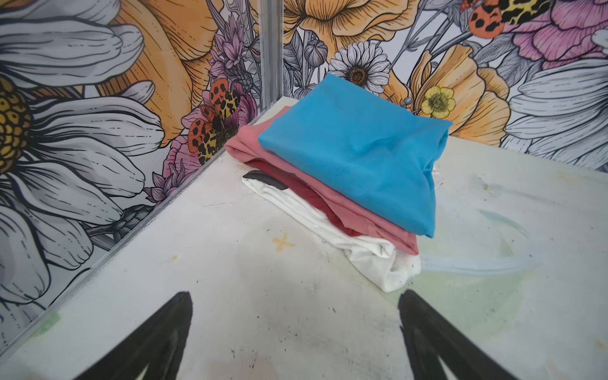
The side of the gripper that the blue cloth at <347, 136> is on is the right.
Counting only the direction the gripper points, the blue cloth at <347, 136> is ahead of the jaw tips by 16.7 cm.
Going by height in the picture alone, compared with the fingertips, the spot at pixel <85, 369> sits lower.
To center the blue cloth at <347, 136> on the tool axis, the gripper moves 5.4 cm right and 2.6 cm up.
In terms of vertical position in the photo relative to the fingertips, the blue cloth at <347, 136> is further up.
